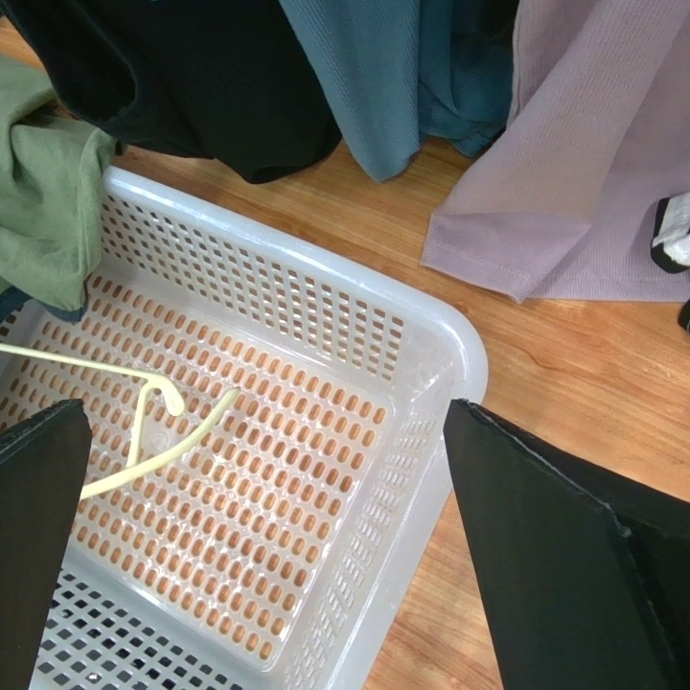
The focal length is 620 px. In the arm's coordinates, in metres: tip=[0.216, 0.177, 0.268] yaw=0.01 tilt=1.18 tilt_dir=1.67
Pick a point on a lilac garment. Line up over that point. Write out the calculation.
Lilac garment: at (570, 180)
Going straight down, the gripper lands at: (351, 483)
Error right in the picture ≈ 0.116 m
Error up in the picture ≈ 0.127 m
Picture right, in the arm's axes = (cos(yaw), sin(yaw)) = (cos(0.01), sin(0.01)) = (1.000, 0.010)
Picture up, in the arm's axes = (-sin(yaw), cos(yaw)) = (-0.010, 1.000)
Move = error right × picture right + error up × picture up = 0.116 × (1.000, 0.010) + 0.127 × (-0.010, 1.000) = (0.115, 0.128) m
New position = tip + move = (0.216, 0.177) + (0.115, 0.128) = (0.331, 0.305) m
Length of the move = √(0.115² + 0.128²) = 0.172 m
Lined up before the move (within 0.02 m)? 0.172 ≥ 0.02, so no
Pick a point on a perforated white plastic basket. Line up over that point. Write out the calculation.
Perforated white plastic basket: at (239, 566)
Going straight down, the gripper lands at: (351, 483)
Error right in the picture ≈ -0.073 m
Error up in the picture ≈ -0.050 m
Picture right, in the arm's axes = (cos(yaw), sin(yaw)) = (cos(0.01), sin(0.01)) = (1.000, 0.010)
Picture up, in the arm's axes = (-sin(yaw), cos(yaw)) = (-0.010, 1.000)
Move = error right × picture right + error up × picture up = -0.073 × (1.000, 0.010) + (-0.050) × (-0.010, 1.000) = (-0.072, -0.051) m
New position = tip + move = (0.216, 0.177) + (-0.072, -0.051) = (0.144, 0.126) m
Length of the move = √((-0.072)² + (-0.051)²) = 0.088 m
Lined up before the move (within 0.02 m)? 0.088 ≥ 0.02, so no
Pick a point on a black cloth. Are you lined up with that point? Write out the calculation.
Black cloth: at (183, 75)
Going straight down, the gripper lands at: (351, 483)
Error right in the picture ≈ -0.055 m
Error up in the picture ≈ 0.172 m
Picture right, in the arm's axes = (cos(yaw), sin(yaw)) = (cos(0.01), sin(0.01)) = (1.000, 0.010)
Picture up, in the arm's axes = (-sin(yaw), cos(yaw)) = (-0.010, 1.000)
Move = error right × picture right + error up × picture up = -0.055 × (1.000, 0.010) + 0.172 × (-0.010, 1.000) = (-0.057, 0.171) m
New position = tip + move = (0.216, 0.177) + (-0.057, 0.171) = (0.159, 0.348) m
Length of the move = √((-0.057)² + 0.171²) = 0.180 m
Lined up (within 0.02 m)? 0.180 ≥ 0.02, so no
